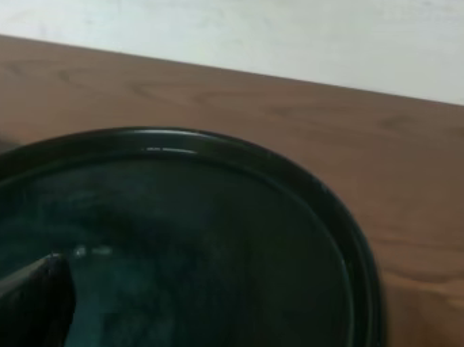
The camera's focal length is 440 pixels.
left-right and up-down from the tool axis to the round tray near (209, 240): 0.06 m to the left; 0.14 m down
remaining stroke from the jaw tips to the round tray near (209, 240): 0.20 m
